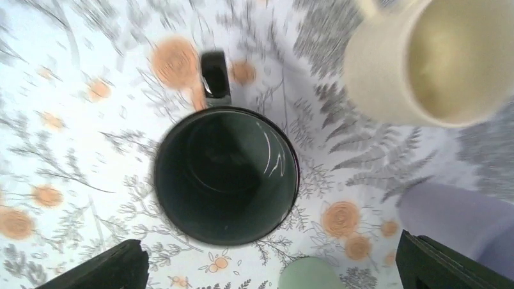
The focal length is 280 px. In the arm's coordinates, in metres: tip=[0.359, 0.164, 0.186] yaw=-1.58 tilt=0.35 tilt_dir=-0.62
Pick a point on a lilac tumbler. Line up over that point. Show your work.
Lilac tumbler: pixel (473, 217)
Spot straight below the gripper: (244, 166)
Offset right in the picture ≈ 0.160 m
Offset up in the picture ≈ -0.031 m
Picture right, in the arm's axes = (cos(yaw), sin(yaw)) = (cos(-1.58), sin(-1.58)) = (-0.009, -1.000)
Picture up, in the arm's axes = (-sin(yaw), cos(yaw)) = (1.000, -0.009)
Move = offset right × picture right + offset up × picture up = 0.160 × (-0.009, -1.000) + (-0.031) × (1.000, -0.009) = (-0.032, -0.160) m
Target = tip + move = (0.359, 0.164) + (-0.032, -0.160) = (0.327, 0.004) m
Distance to move = √((-0.032)² + (-0.160)²) = 0.163 m
Lined up already (within 0.02 m)? 0.163 ≥ 0.02, so no
